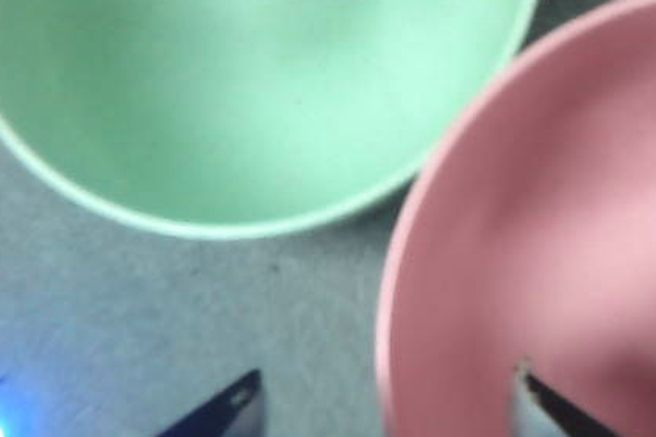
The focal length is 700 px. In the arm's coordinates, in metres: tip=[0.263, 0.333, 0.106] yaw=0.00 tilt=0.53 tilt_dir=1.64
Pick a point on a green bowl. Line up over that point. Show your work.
Green bowl: pixel (214, 58)
Where the gripper would land: (388, 387)
Offset right in the picture: about -0.064 m
Offset up in the picture: about 0.106 m
Picture right, in the arm's axes = (cos(yaw), sin(yaw)) = (cos(0.00), sin(0.00)) = (1.000, 0.000)
Picture up, in the arm's axes = (-sin(yaw), cos(yaw)) = (0.000, 1.000)
Move = offset right * picture right + offset up * picture up = -0.064 * (1.000, 0.000) + 0.106 * (0.000, 1.000) = (-0.064, 0.106) m
Target = tip + move = (0.263, 0.333) + (-0.064, 0.106) = (0.199, 0.439) m
Distance to move = sqrt((-0.064)^2 + 0.106^2) = 0.124 m
Lined up to begin with (within 0.02 m)? 0.124 >= 0.02, so no
